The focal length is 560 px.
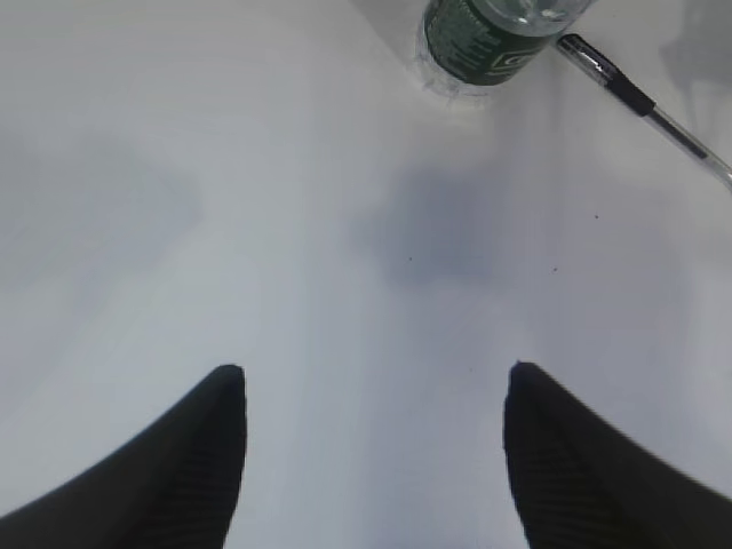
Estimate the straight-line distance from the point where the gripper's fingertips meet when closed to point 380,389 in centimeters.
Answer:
18.2

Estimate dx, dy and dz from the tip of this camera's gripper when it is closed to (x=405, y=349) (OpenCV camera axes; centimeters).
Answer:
(1.9, 1.8, 18.1)

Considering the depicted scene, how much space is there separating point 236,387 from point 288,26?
9.83 inches

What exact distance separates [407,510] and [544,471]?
219 mm

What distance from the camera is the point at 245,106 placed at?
29.9 centimetres

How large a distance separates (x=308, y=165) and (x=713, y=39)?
265mm

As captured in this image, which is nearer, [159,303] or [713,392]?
[159,303]

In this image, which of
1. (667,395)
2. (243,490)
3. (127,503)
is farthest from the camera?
(667,395)

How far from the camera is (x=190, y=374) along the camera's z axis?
11.13 inches

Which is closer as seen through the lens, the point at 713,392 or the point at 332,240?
the point at 332,240

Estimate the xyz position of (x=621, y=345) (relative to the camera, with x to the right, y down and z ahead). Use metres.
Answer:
(0.146, 0.051, 0.323)

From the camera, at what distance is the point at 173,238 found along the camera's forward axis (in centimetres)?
28.7

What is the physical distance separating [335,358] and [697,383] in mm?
212

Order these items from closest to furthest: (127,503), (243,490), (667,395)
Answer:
(127,503)
(243,490)
(667,395)

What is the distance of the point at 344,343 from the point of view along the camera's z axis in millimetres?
297

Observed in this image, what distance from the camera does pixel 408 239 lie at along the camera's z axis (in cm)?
30.8

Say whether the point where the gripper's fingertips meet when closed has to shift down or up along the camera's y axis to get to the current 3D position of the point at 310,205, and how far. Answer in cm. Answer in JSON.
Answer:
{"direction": "up", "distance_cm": 5.9}

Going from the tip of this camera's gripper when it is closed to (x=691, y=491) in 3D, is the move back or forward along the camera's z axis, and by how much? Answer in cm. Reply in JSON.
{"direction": "back", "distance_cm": 4.6}

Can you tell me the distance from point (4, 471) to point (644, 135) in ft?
1.259

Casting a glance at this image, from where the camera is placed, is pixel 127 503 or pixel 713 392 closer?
pixel 127 503

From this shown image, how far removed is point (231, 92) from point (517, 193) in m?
0.167

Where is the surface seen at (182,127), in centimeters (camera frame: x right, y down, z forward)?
(-9.5, -6.7, 29.3)

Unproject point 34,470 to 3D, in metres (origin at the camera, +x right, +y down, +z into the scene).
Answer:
(-0.156, 0.101, 0.267)

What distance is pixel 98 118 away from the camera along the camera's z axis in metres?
0.286

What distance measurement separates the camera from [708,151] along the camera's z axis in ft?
1.123

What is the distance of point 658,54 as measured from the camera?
1.127ft

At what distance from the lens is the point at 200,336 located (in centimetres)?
28.5
